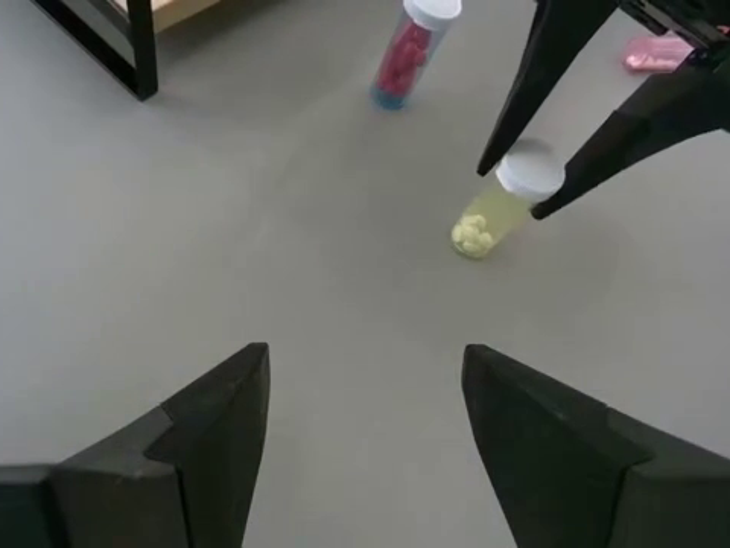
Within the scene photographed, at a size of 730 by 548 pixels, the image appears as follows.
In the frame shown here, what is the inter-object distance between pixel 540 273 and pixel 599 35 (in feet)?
0.716

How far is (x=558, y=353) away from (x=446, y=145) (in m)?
0.125

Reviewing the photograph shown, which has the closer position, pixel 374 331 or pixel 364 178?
pixel 374 331

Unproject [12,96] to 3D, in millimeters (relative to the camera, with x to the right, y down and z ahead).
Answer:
(-157, -79, 206)

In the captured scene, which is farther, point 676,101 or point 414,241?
point 414,241

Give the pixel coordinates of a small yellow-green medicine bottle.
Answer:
(498,215)

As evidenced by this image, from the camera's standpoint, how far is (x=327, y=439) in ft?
0.632

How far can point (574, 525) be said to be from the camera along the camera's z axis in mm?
70

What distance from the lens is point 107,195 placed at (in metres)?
0.202

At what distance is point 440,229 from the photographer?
0.831ft

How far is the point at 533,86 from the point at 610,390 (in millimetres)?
151

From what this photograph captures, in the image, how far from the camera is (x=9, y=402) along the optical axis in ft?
0.527

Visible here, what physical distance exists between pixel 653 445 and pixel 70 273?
7.68 inches

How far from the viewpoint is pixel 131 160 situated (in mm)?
213

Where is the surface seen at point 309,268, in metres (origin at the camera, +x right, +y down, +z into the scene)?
(-0.025, -0.002, 0.220)

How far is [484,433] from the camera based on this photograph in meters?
0.096

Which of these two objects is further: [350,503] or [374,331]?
[374,331]

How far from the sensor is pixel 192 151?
225 millimetres
